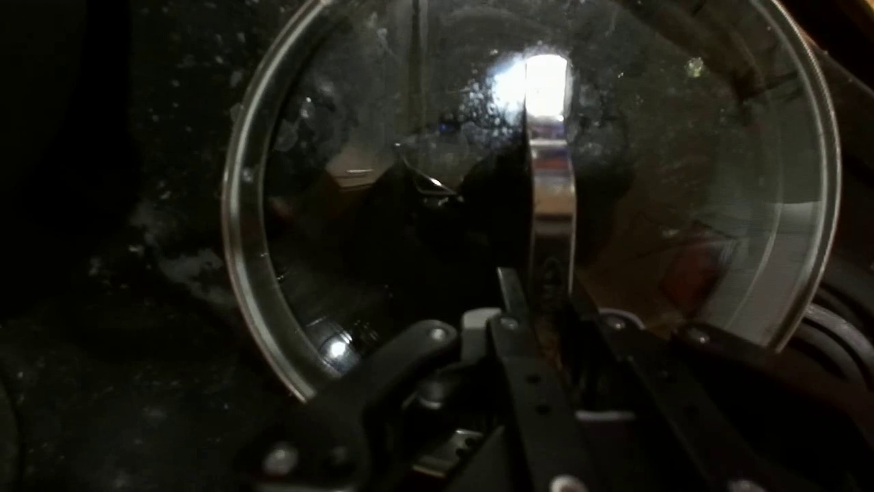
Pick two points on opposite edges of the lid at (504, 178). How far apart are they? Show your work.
Actual size ≈ 22.8 cm
Endpoints: (224, 208), (835, 143)
Size in the image = sqrt((835 - 224)^2 + (208 - 143)^2) = 614 px
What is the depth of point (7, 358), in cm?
24.0
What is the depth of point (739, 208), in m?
0.21
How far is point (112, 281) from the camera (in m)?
0.23
